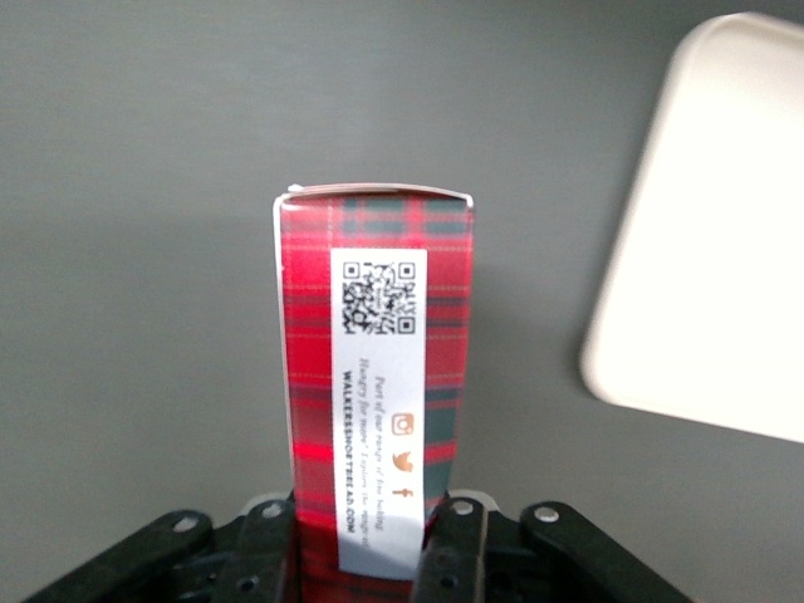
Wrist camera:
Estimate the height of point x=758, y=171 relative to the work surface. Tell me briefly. It's 0.0 cm up.
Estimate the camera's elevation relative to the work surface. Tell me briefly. It's 33.0 cm up.
